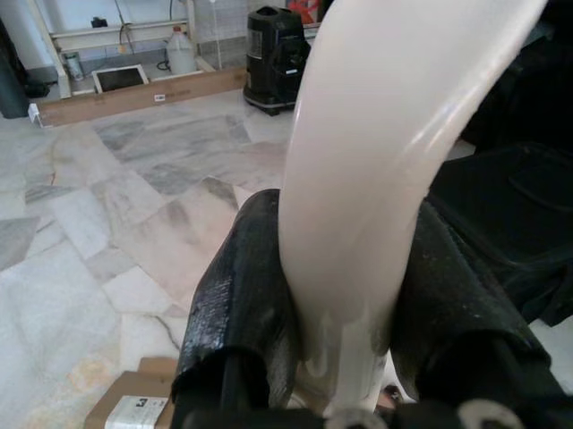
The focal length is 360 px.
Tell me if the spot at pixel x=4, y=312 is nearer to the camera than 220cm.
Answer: yes
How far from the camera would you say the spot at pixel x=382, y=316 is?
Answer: approx. 6.5cm
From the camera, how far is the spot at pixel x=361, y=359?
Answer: approx. 7.1cm
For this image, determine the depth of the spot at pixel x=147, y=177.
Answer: approx. 127.2cm
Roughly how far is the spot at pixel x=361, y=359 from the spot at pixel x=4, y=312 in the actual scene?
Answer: approx. 109.7cm
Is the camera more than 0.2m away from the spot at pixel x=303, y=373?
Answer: no
